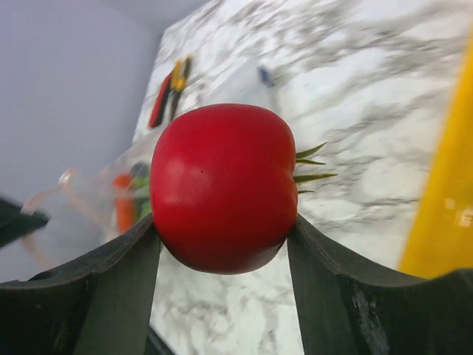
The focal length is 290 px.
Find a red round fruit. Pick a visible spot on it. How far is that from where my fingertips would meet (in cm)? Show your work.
Where the fingertips would meet: pixel (226, 217), depth ≈ 14.9 cm
Red round fruit: pixel (222, 185), depth ≈ 10.8 cm
Forward = object depth - fingertip depth = 10.8 - 14.9 = -4.1 cm
Right of the fingertips ≈ 0.0 cm
Down from the fingertips ≈ -1.7 cm
Total distance = √(forward² + right² + down²) = √((-4.1)² + 0.0² + (-1.7)²) = 4.4 cm
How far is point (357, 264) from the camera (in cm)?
7.9
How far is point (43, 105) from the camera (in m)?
0.732
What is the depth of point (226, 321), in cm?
41.2
